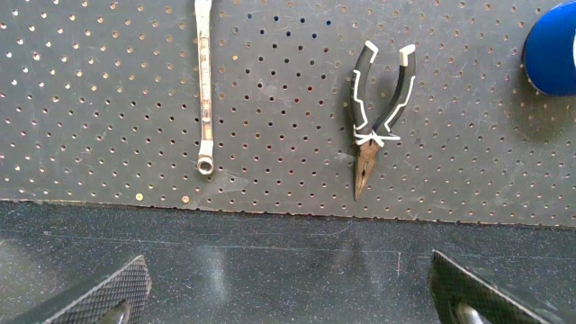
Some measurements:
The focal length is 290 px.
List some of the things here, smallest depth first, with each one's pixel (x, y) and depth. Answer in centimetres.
blue tape roll: [549, 53]; 27.0 cm
needle nose pliers: [370, 138]; 28.4 cm
metal wrench: [205, 165]; 31.8 cm

